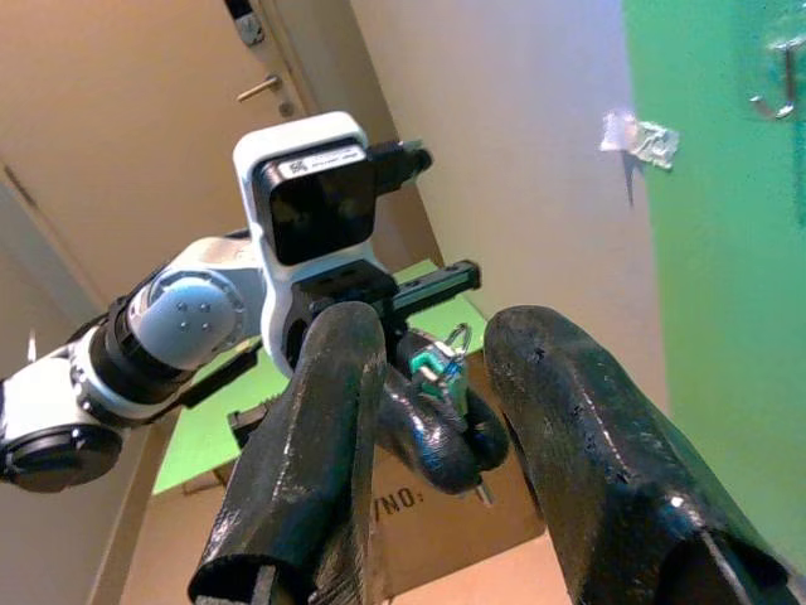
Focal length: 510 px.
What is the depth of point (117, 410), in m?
0.283
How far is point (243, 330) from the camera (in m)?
0.283
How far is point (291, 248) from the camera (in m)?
0.189
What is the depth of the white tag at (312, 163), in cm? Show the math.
True size ≈ 3.0 cm
Opposite edges: (280, 171), (363, 151)
Size in pixels = √((363 − 280)² + (171 − 151)²) = 85 px
Distance = focal length × true size ÷ size in pixels = 510 × 3.0 ÷ 85 = 18.0 cm
